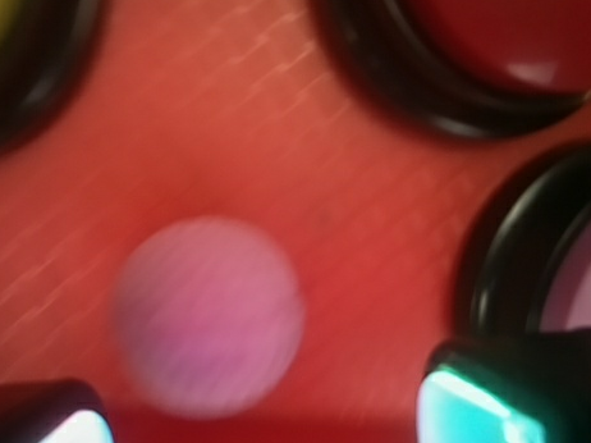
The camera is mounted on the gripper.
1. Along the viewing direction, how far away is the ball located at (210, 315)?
The camera is 10.9 centimeters from the ball located at (210, 315).
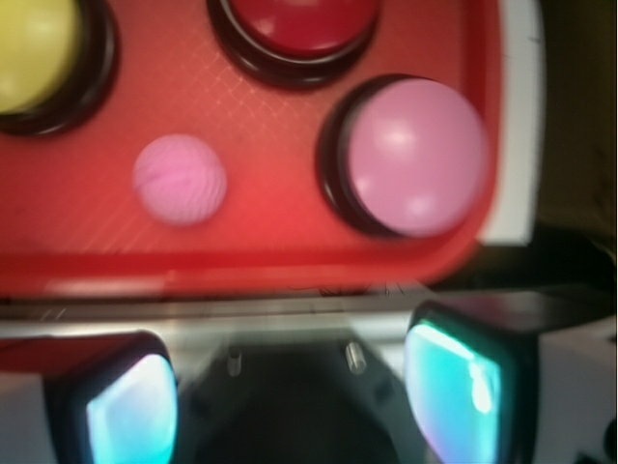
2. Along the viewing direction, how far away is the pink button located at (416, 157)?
The camera is 14.7 centimeters from the pink button located at (416, 157).
